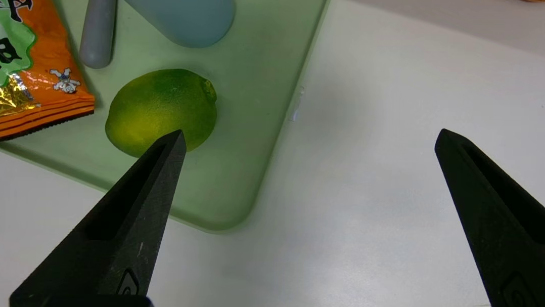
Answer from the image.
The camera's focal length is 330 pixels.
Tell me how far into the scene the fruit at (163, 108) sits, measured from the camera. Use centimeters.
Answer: 22.8 centimeters
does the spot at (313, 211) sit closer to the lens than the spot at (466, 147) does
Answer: nope
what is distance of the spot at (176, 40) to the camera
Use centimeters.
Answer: 27.2 centimeters
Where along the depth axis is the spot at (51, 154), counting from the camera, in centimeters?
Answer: 29.9 centimeters
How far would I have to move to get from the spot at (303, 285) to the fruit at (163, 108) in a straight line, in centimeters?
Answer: 17.8 centimeters
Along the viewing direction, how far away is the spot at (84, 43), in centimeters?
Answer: 28.1 centimeters
